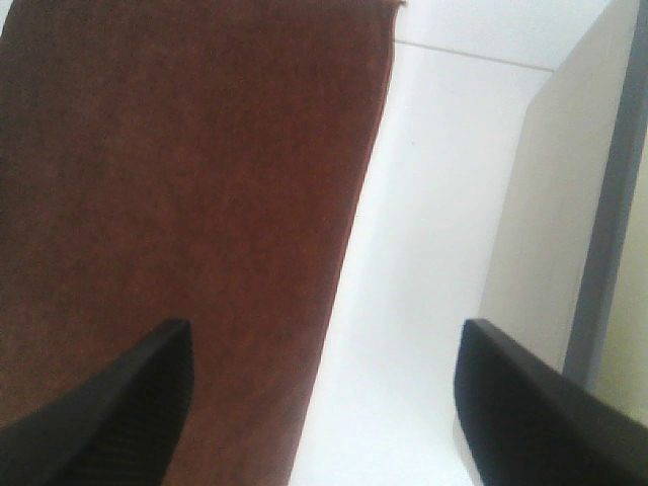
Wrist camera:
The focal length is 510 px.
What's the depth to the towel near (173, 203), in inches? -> Maybe 15.8 inches.
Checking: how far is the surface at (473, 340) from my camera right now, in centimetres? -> Roughly 10.9 centimetres.
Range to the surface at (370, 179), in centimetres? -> Depth: 40.0 centimetres.
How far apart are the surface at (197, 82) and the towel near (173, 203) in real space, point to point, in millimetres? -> approx 98 millimetres
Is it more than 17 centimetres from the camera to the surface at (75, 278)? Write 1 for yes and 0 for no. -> 1
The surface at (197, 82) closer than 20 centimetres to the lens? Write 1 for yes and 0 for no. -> 0
